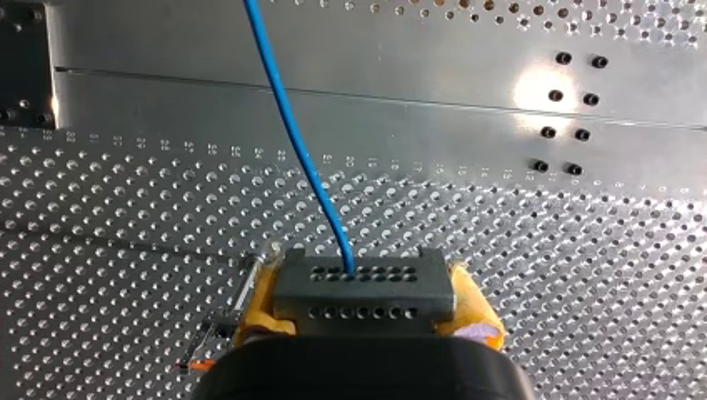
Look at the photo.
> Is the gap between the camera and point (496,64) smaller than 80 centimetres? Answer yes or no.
yes
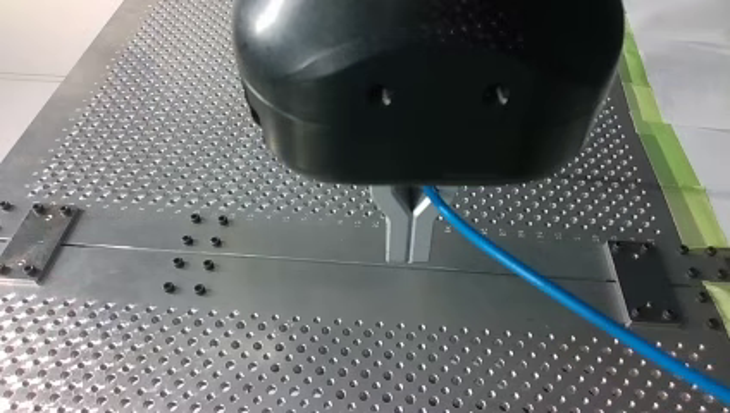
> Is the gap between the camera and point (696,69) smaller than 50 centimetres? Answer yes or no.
no
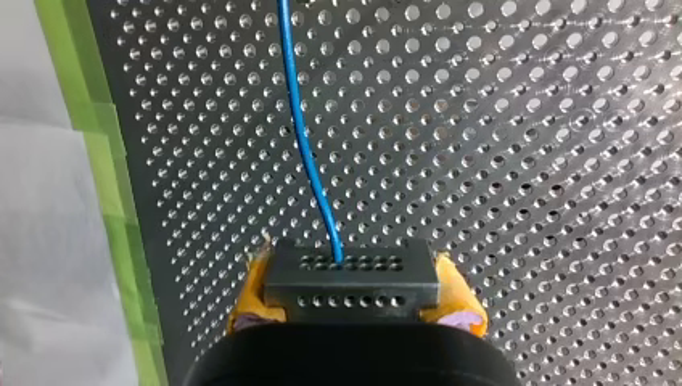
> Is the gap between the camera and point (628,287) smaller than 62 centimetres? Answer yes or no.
yes
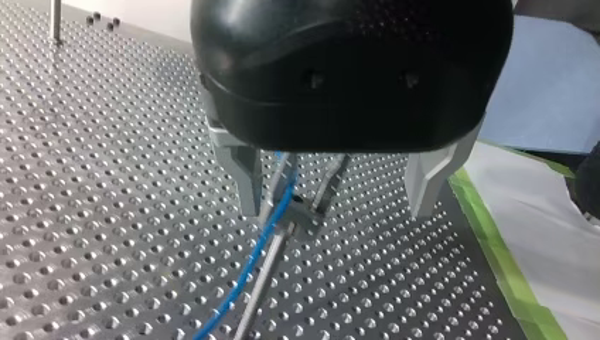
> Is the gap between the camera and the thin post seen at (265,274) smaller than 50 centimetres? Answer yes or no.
yes
